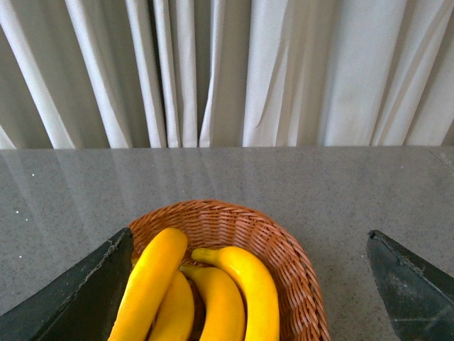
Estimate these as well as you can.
finger-to-woven basket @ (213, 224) gap: 0.280 m.
the banana @ (245, 268) offset from the fingertips along pointing direction: 0.137 m.
